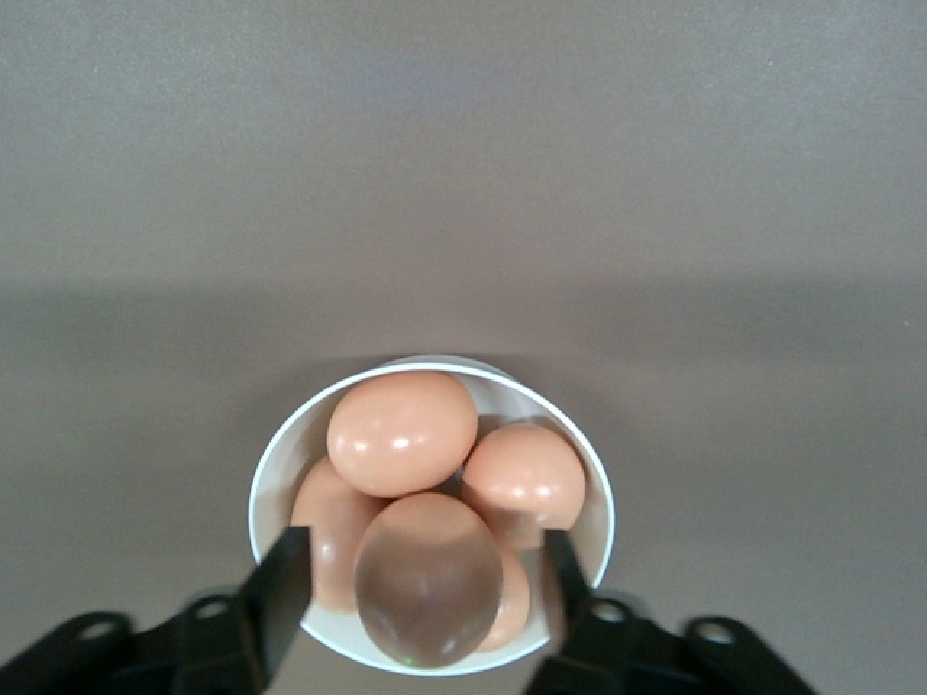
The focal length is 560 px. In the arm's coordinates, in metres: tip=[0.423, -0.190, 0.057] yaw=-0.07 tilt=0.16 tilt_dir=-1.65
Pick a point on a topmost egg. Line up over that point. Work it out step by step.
Topmost egg: at (429, 579)
Going straight down, the gripper lands at: (430, 553)
Gap right in the picture ~ 0.000 m
Gap up in the picture ~ -0.002 m
Picture right, in the arm's axes = (cos(yaw), sin(yaw)) = (cos(-0.07), sin(-0.07)) = (0.998, -0.070)
Picture up, in the arm's axes = (-sin(yaw), cos(yaw)) = (0.070, 0.998)
Move = gap right * picture right + gap up * picture up = 0.000 * (0.998, -0.070) + (-0.002) * (0.070, 0.998) = (0.000, -0.002) m
Target = tip + move = (0.423, -0.190) + (0.000, -0.002) = (0.423, -0.192) m
Length of the move = sqrt(0.000**2 + (-0.002)**2) = 0.002 m
Already lined up (within 0.02 m)? 0.002 < 0.02, so yes
